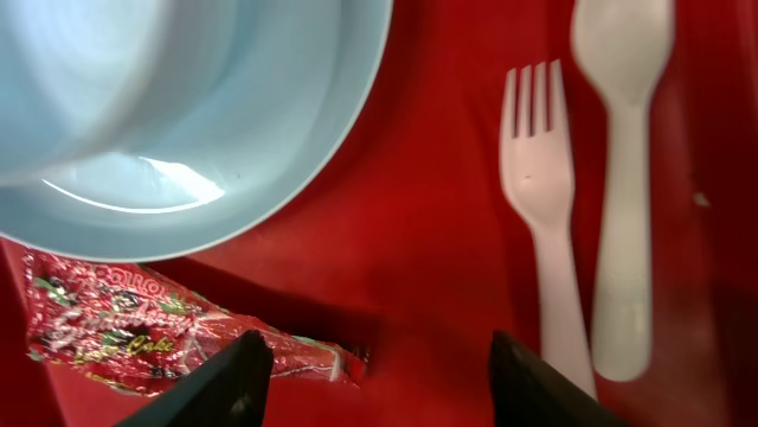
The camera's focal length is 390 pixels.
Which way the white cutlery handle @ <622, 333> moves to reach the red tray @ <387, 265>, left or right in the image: left.
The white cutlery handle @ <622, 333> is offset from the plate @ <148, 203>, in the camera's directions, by 17.6 centimeters to the right, 4.8 centimeters down and 0.0 centimeters back.
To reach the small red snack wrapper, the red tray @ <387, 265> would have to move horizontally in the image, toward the left.
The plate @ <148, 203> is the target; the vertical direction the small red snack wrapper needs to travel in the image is up.
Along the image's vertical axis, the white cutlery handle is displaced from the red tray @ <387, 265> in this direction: down.
